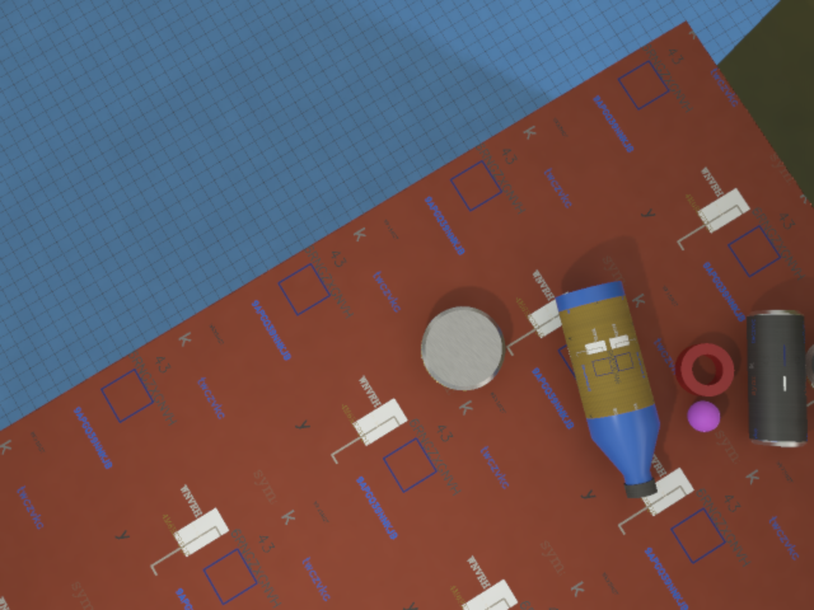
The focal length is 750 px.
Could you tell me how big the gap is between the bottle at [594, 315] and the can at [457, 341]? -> around 6.0 cm
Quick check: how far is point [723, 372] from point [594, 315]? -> around 15.9 cm
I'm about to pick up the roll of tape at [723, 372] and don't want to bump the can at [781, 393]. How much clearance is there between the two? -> around 1.3 cm
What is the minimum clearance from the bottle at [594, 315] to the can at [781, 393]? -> around 9.6 cm
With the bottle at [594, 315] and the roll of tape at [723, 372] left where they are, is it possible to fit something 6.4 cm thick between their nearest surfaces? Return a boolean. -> false
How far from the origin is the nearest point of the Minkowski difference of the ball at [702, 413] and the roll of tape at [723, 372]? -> around 0.5 cm
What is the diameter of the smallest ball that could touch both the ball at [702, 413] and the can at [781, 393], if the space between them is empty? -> around 2.9 cm
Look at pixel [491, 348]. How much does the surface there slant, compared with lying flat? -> around 0 degrees
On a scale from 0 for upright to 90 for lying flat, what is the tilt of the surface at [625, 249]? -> around 90 degrees
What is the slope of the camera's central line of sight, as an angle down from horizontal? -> around 84 degrees
